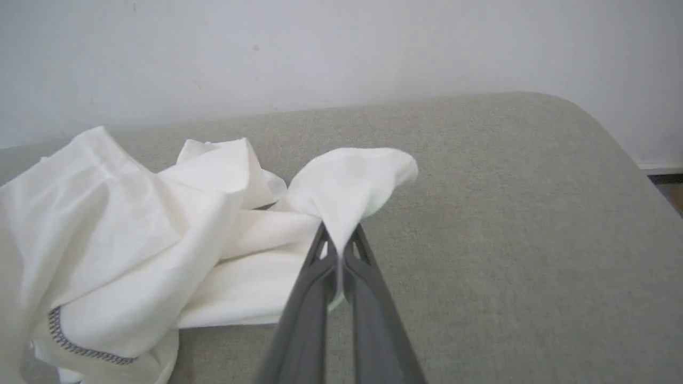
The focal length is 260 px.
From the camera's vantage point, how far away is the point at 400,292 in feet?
0.640

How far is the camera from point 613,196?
23.8cm

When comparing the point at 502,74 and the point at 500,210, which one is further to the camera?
the point at 502,74

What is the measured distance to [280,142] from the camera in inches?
12.72

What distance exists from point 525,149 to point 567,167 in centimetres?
4.2

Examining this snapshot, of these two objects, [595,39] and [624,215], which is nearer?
[624,215]

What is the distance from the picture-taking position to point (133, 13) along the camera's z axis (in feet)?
1.166

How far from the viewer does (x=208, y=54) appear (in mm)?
405

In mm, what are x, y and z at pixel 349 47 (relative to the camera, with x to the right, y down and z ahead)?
(15, -220, 400)

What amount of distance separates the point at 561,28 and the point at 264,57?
1.478 feet

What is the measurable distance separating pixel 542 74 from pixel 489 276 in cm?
42.1

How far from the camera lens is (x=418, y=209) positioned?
9.45 inches

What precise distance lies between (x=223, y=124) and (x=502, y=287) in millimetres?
381

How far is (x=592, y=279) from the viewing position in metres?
0.192

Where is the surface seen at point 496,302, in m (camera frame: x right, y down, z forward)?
(0.113, 0.081, 0.187)

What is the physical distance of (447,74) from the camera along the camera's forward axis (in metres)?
0.435

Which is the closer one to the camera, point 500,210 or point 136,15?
point 500,210

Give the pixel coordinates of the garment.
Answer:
(133, 229)
